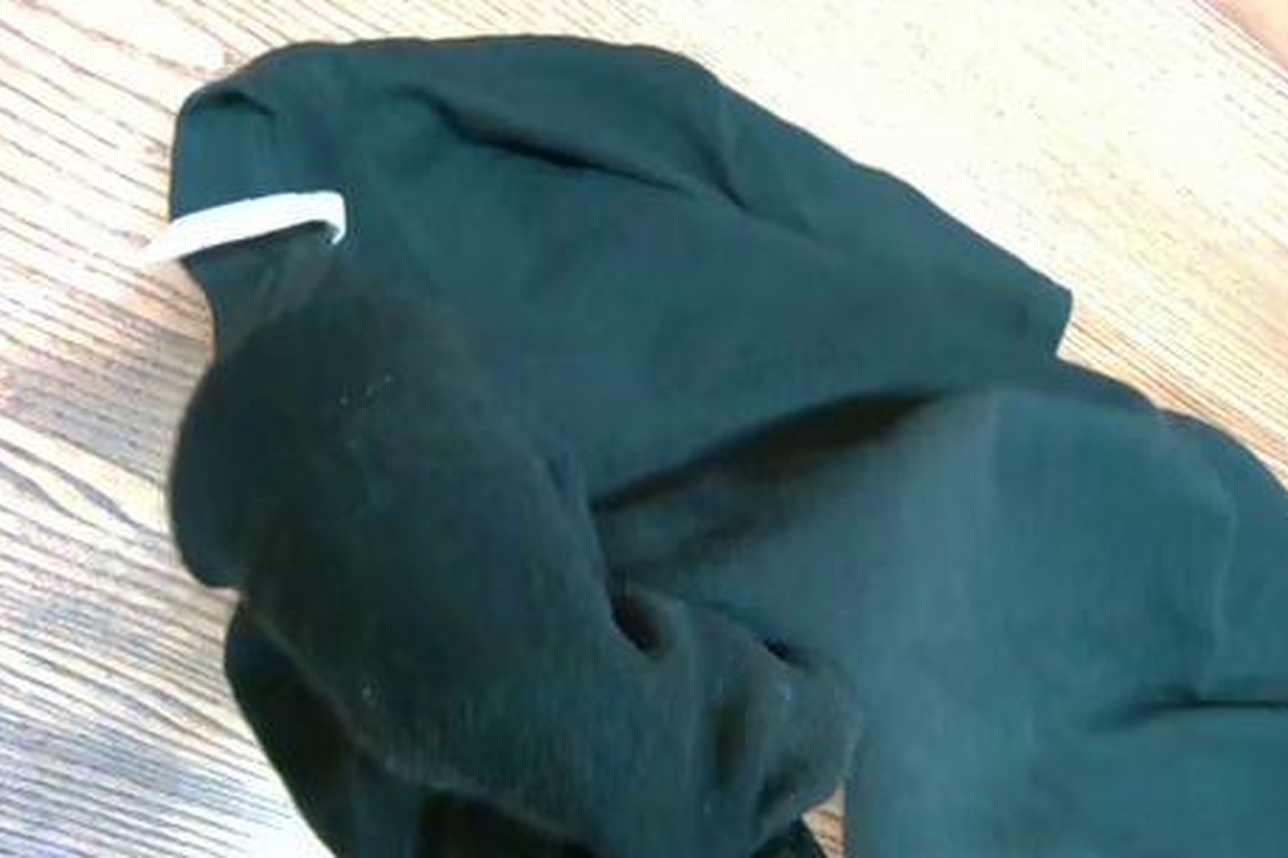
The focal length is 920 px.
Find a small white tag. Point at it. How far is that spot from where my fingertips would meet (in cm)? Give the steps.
Where the fingertips would meet: pixel (695, 812), depth ≈ 9.5 cm
Small white tag: pixel (254, 218), depth ≈ 26.0 cm
Ahead = object depth − fingertip depth = 26.0 − 9.5 = 16.5 cm
Right of the fingertips ≈ -12.8 cm
Down from the fingertips ≈ -11.1 cm
Distance = √(ahead² + right² + down²) = √(16.5² + (-12.8)² + (-11.1)²) = 23.6 cm
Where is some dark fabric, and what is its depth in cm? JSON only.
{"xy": [690, 530], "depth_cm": 30.3}
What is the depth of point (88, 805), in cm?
25.2
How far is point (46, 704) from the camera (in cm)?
24.9
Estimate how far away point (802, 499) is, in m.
0.317
